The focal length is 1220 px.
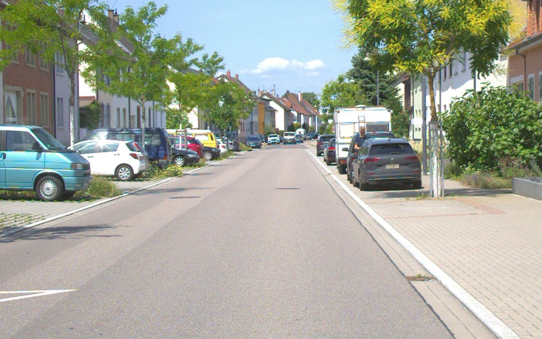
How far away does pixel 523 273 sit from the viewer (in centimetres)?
1351

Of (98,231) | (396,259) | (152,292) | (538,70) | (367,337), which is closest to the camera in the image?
(367,337)

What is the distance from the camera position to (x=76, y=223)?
76.5 feet

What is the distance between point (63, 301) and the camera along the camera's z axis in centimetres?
1185

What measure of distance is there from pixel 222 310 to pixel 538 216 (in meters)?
11.8

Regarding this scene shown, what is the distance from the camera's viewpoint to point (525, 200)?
26338 mm

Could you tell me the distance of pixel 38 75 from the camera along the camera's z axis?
58.5 m

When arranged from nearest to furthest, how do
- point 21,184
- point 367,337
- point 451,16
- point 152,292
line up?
point 367,337 → point 152,292 → point 451,16 → point 21,184

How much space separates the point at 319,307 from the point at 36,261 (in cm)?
595

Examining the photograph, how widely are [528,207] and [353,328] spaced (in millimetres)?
14410

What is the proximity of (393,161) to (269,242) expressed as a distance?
16.0 meters

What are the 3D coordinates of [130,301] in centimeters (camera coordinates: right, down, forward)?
(-133, 125, 1168)

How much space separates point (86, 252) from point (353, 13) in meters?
13.3

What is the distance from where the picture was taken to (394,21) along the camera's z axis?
1080 inches

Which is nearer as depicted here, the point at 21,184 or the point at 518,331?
the point at 518,331

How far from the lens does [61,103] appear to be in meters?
63.9

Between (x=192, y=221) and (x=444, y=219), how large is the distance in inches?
183

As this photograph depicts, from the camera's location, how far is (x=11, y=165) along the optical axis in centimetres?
3024

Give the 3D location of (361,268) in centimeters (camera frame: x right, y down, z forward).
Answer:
(108, 117, 1452)

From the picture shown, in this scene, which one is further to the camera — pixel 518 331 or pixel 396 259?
pixel 396 259

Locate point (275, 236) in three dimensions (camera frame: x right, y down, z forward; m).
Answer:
(0.07, 1.04, 19.05)

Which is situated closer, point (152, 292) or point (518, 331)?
point (518, 331)

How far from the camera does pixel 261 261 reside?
607 inches
